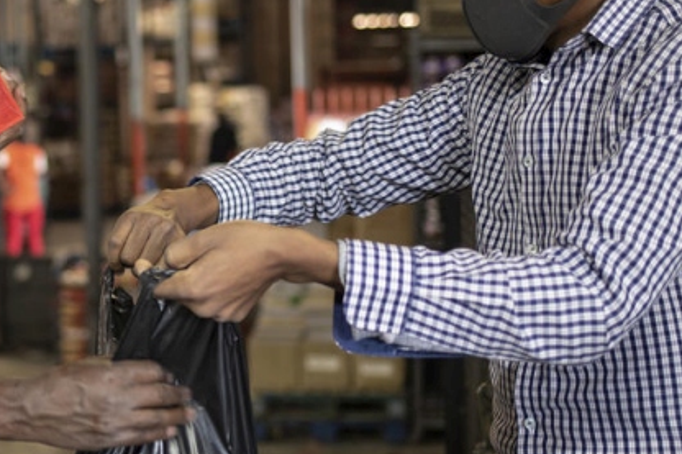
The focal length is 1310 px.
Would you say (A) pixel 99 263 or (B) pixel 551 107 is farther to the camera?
(A) pixel 99 263

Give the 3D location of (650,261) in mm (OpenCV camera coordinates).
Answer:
(369, 41, 1646)

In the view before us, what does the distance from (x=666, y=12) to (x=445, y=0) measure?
16.4 feet

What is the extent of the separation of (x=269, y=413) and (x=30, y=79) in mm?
6363

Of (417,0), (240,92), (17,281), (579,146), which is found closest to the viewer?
(579,146)

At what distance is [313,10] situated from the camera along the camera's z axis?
60.6 ft

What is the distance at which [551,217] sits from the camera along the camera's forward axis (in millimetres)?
1934

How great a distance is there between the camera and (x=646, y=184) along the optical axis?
1.66 meters

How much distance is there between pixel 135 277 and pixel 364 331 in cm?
48

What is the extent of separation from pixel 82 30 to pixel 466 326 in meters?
7.56

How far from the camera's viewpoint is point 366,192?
2.34 meters

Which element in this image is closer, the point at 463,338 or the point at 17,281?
the point at 463,338

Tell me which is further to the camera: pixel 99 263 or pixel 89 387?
pixel 99 263

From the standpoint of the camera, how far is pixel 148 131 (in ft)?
44.7

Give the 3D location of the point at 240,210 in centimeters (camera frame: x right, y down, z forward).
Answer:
(-17, -3, 224)

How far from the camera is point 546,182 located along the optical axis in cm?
193

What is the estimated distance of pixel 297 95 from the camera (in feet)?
33.2

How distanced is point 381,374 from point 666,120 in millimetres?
5872

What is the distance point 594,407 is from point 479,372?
118 cm

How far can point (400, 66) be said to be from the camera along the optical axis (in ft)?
34.7

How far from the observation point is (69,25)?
17.4 meters

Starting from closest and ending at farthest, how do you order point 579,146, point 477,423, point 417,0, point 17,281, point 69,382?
1. point 69,382
2. point 579,146
3. point 477,423
4. point 417,0
5. point 17,281

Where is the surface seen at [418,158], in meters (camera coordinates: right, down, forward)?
(0.13, -0.12, 2.32)
